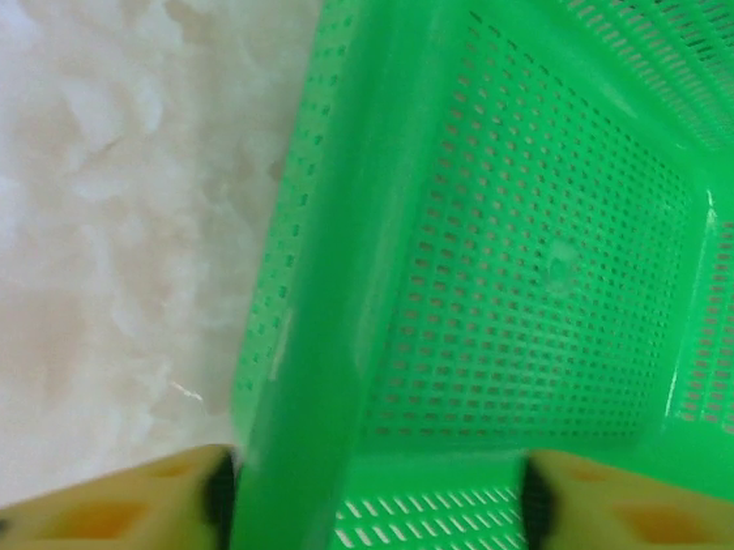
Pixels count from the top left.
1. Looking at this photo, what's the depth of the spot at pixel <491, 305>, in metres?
0.216
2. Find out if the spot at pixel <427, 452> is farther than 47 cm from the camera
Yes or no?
No
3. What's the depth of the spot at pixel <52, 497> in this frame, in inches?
2.8
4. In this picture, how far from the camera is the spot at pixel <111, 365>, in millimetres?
141
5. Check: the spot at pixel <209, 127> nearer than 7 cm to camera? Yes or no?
No
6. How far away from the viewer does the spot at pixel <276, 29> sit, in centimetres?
16.0
